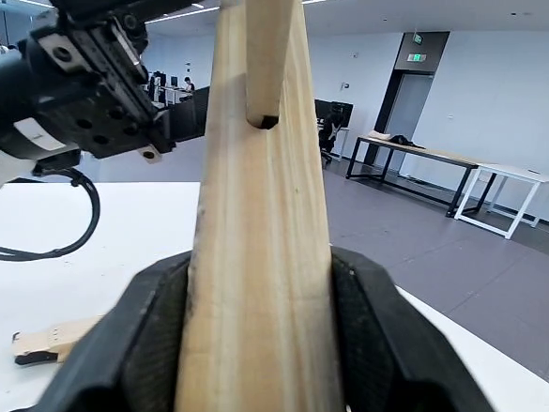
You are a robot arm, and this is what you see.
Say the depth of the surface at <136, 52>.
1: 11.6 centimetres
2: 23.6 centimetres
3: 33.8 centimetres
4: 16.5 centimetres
4
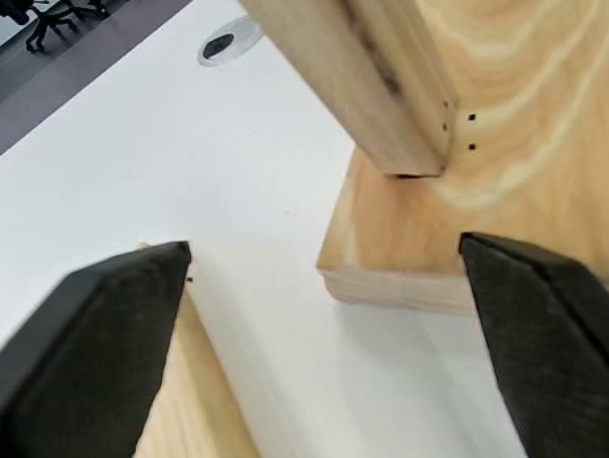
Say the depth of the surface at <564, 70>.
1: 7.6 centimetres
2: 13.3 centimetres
2
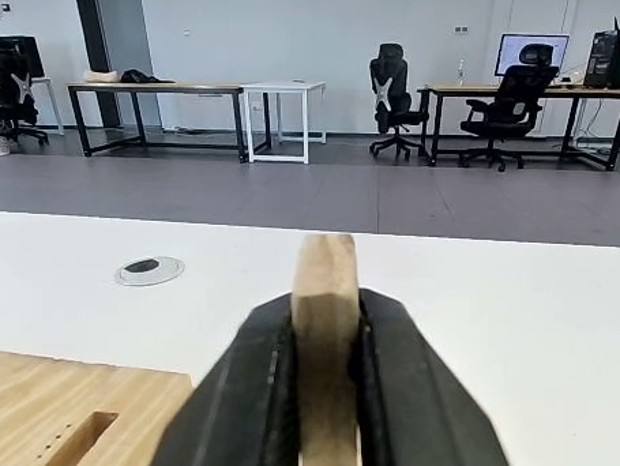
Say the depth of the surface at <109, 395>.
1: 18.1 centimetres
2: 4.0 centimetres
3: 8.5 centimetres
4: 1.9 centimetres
1
